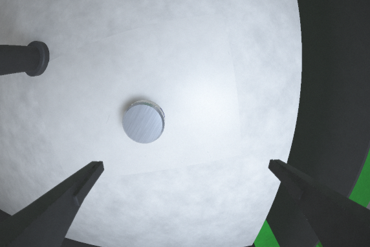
- tool tip to the can near (x=143, y=121) along axis (centimetres): 22.4
